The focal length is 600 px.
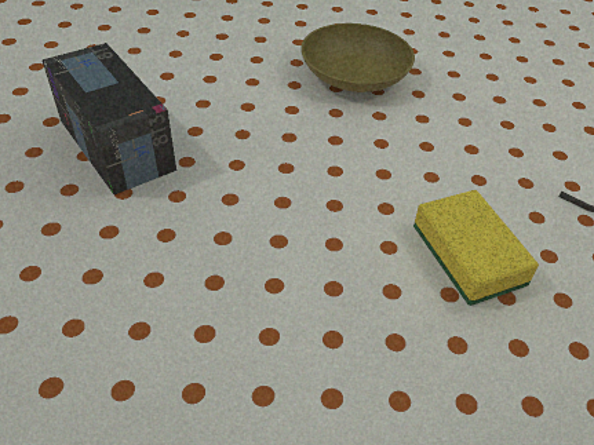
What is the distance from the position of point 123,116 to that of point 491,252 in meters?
0.335

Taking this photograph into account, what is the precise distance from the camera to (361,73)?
71.7cm

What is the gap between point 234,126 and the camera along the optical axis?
64.4 cm

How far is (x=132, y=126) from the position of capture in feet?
1.736

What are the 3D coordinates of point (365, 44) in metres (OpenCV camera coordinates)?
(0.087, -0.224, 0.747)

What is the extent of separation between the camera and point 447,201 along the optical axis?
53.2cm

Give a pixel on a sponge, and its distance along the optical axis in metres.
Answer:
(474, 247), 0.495 metres

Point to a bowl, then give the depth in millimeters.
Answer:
[357,57], 742 millimeters

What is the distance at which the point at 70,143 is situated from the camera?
2.018 ft

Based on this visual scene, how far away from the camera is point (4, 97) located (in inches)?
26.15

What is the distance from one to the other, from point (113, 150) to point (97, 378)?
0.648ft

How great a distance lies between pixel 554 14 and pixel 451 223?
0.524m

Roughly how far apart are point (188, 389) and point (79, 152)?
0.946 ft

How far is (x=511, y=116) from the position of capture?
675mm

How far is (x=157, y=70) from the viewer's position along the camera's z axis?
0.710m

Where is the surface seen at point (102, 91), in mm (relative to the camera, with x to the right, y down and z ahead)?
(-174, -118, 553)
